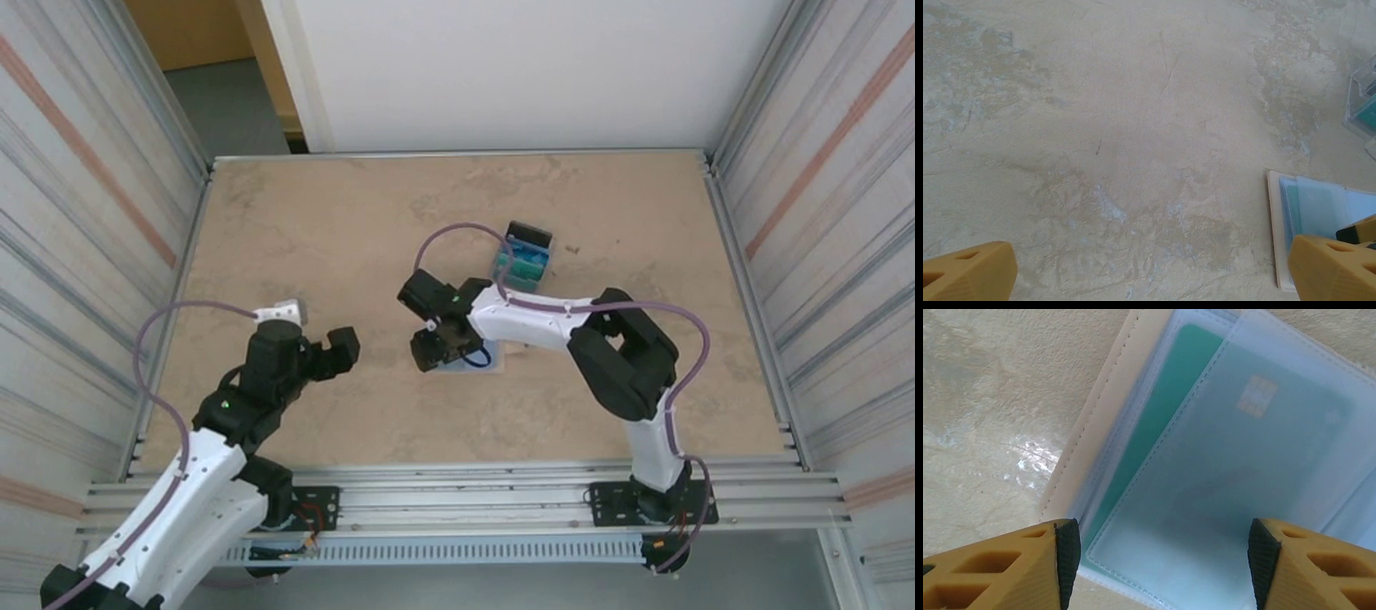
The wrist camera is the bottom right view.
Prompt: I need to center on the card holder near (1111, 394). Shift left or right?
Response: left

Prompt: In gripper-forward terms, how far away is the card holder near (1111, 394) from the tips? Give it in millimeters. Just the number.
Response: 27

